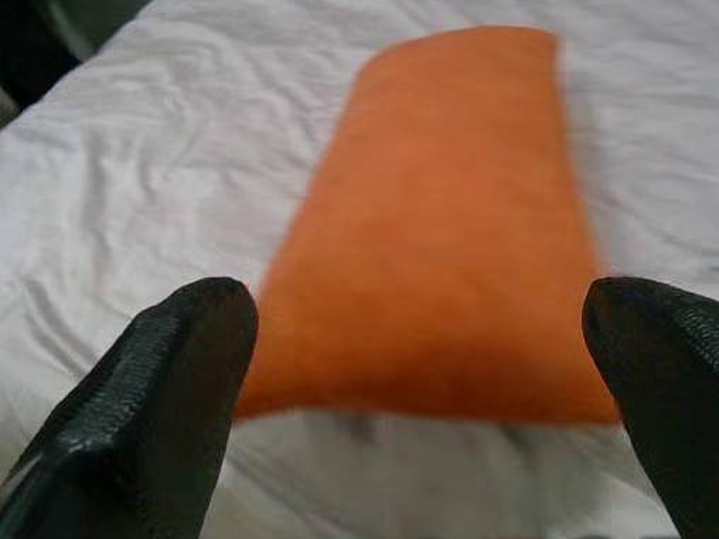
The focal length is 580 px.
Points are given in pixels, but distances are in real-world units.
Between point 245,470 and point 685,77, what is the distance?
23.18 inches

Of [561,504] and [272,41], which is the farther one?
[272,41]

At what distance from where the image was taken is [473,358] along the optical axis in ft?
0.923

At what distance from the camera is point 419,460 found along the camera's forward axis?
366 mm

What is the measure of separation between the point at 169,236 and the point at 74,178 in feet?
0.641

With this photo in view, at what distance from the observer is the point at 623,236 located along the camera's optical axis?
447mm

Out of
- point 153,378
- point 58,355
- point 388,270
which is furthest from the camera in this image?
point 58,355

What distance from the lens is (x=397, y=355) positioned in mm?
292

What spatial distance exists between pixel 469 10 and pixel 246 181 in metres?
0.455

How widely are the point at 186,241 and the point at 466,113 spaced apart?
0.291 meters

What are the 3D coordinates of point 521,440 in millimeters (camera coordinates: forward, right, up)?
(344, 98, -103)

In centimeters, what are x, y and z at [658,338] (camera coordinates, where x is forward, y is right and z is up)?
(7.8, 4.2, -1.0)

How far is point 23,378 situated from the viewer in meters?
0.484

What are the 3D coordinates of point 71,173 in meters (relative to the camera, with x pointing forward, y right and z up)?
(0.686, -0.339, 0.114)

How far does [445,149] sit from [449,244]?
10.2cm

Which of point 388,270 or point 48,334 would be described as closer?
point 388,270

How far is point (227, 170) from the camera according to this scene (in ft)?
2.081

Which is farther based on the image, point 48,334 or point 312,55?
point 312,55

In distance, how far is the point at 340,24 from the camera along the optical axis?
863mm

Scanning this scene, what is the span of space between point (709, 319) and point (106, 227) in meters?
0.603

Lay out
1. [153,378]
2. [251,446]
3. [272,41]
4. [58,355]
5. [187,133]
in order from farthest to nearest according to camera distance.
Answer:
[272,41], [187,133], [58,355], [251,446], [153,378]

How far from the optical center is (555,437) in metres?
0.324

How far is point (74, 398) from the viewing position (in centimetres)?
6.6
